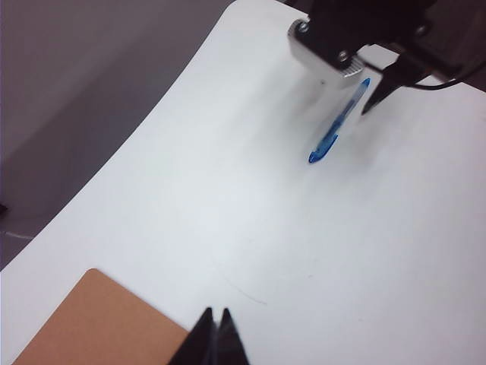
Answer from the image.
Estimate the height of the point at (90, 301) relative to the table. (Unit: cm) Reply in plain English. Relative to the table, the height of the point at (90, 301) is 0.0 centimetres.
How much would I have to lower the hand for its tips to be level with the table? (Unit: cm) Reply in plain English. The tool tip's height over the table is 25.7 centimetres.
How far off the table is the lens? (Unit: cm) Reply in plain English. The camera is 35.9 centimetres above the table.
